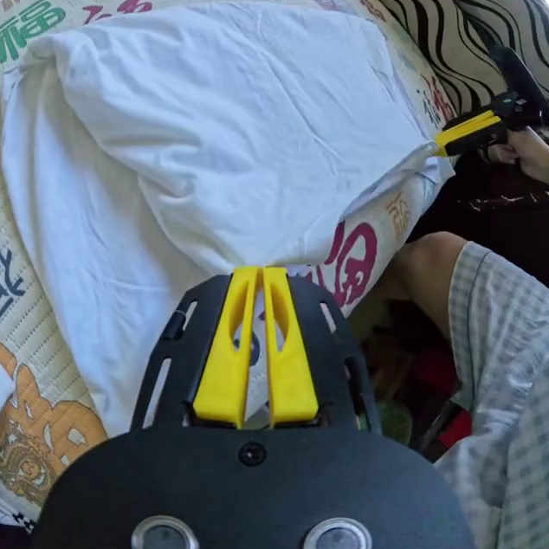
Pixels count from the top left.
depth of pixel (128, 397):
15.5 centimeters
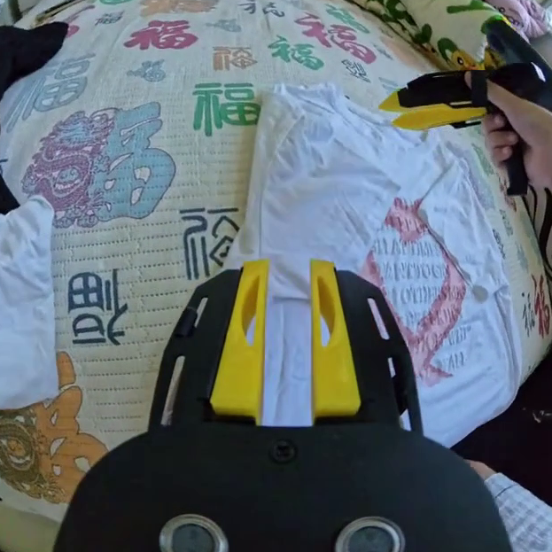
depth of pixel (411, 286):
26.2 centimeters
